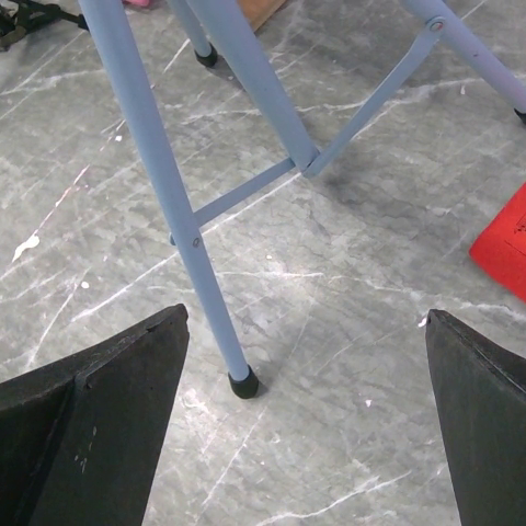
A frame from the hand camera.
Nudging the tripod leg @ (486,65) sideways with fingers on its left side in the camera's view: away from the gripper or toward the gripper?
Away from the gripper

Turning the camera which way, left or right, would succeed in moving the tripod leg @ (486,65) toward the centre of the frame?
Right

